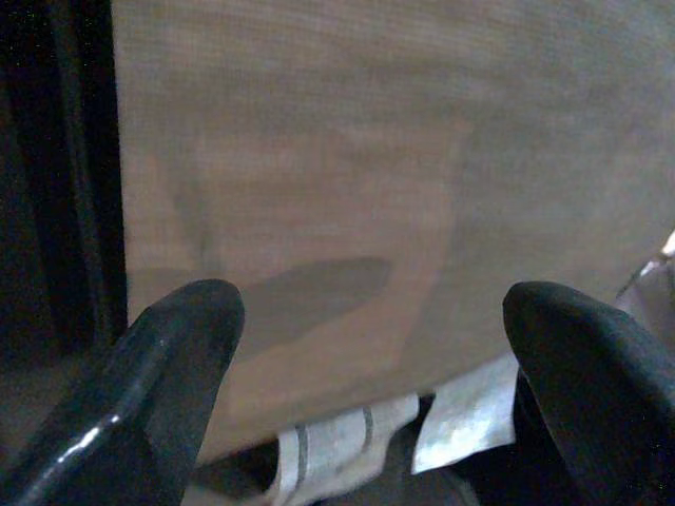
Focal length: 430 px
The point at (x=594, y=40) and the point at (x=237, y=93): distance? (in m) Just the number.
0.127
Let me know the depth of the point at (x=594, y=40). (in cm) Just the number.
15.0
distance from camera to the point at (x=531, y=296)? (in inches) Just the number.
3.6
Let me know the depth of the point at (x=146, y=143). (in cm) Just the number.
10.9
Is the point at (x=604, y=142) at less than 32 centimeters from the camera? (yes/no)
Yes.
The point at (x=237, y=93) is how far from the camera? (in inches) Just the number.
4.3
